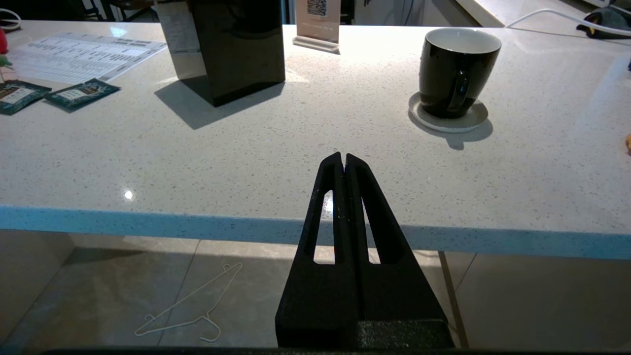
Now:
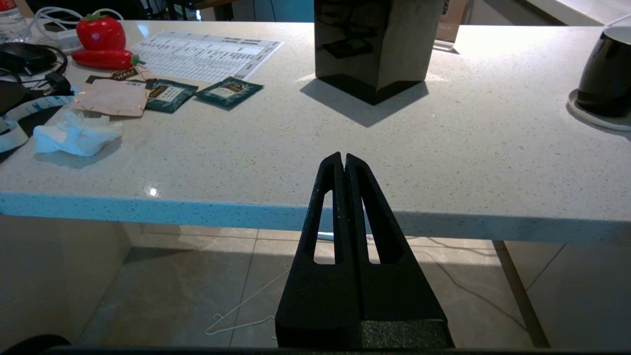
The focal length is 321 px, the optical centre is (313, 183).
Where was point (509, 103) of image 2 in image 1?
[355, 104]
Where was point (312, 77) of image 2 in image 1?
[175, 79]
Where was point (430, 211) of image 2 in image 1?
[197, 213]
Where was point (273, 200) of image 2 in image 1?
[51, 202]
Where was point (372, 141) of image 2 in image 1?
[189, 143]
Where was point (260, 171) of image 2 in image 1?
[58, 174]
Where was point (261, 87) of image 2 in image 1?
[118, 89]
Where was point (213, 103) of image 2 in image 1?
[58, 105]
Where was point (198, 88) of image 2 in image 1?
[51, 89]
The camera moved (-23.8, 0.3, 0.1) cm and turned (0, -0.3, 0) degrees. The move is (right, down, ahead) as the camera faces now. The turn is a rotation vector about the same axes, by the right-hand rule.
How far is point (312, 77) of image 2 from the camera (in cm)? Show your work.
Same point in image 1: (175, 79)
Lens distortion: small
Corrected for the turn = (175, 79) rotated by (0, 0.3, 0) degrees = (177, 79)
Parallax in x = 177 - 312 = -135 px
Pixels from centre = 177 - 313 = -136 px
Depth = (focal length * move right - pixels from centre * move ahead) / parallax = (321 * (-23.8) - (-136) * 0.1) / (-135) = (-7639.8 - (-13.6)) / (-135) = -7626.2 / (-135) = 56.5 cm
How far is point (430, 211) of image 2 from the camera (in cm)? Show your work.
Same point in image 1: (197, 213)
Lens distortion: small
Corrected for the turn = (197, 213) rotated by (0, 0.3, 0) degrees = (199, 213)
Parallax in x = 199 - 430 = -231 px
Pixels from centre = 199 - 313 = -114 px
Depth = (focal length * move right - pixels from centre * move ahead) / parallax = (321 * (-23.8) - (-114) * 0.1) / (-231) = (-7639.8 - (-11.4)) / (-231) = -7628.4 / (-231) = 33.0 cm
